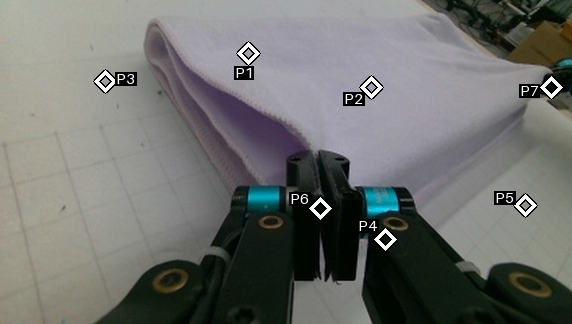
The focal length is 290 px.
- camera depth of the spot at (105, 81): 177 millimeters.
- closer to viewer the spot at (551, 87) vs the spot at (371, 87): The spot at (371, 87).
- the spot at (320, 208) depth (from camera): 83 millimeters.
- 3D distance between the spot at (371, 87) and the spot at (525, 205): 162 millimeters.
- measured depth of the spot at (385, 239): 66 millimeters.
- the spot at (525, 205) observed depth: 241 millimeters.
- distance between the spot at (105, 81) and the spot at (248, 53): 92 millimeters.
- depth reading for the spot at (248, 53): 204 millimeters.
